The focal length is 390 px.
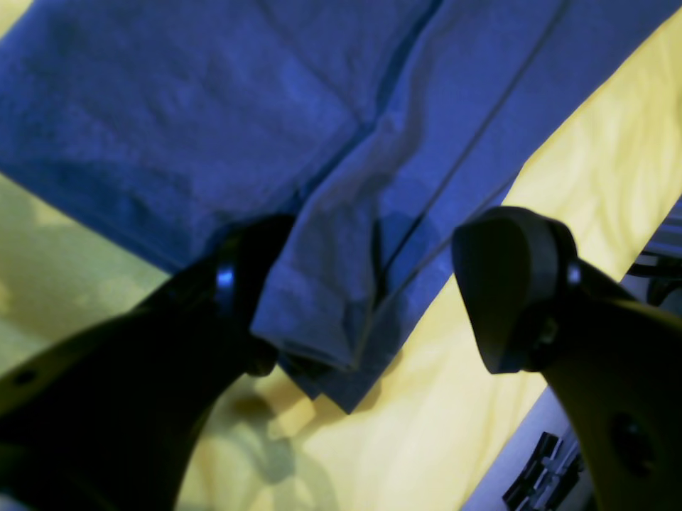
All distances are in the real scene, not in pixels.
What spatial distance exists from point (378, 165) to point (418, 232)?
3.2 centimetres

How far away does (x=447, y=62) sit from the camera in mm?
146

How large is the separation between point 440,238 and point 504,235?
0.073 m

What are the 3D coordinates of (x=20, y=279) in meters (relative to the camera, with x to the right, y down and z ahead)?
(-0.093, 0.007, 0.125)

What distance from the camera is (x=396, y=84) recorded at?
0.141 meters

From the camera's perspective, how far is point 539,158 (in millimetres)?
187

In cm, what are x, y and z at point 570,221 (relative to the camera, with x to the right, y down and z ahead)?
(13.0, -1.9, 20.3)

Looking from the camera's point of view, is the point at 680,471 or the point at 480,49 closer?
the point at 680,471

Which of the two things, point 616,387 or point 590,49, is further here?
point 590,49

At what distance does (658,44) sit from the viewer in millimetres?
207

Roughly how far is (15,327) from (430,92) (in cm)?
15.7

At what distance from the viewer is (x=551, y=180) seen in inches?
7.59

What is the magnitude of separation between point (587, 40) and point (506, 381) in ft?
0.588

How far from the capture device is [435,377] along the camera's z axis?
188 millimetres

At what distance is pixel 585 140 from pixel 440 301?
0.407ft

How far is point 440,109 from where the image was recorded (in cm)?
14.8

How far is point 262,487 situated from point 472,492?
129 mm

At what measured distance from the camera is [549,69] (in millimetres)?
164

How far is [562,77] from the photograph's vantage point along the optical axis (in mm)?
168

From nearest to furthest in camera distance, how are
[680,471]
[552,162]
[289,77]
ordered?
[680,471]
[289,77]
[552,162]

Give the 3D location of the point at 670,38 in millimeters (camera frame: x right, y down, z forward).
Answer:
(202, -134, 211)

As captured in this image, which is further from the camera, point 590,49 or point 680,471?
point 590,49

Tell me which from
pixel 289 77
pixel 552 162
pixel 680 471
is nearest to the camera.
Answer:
pixel 680 471
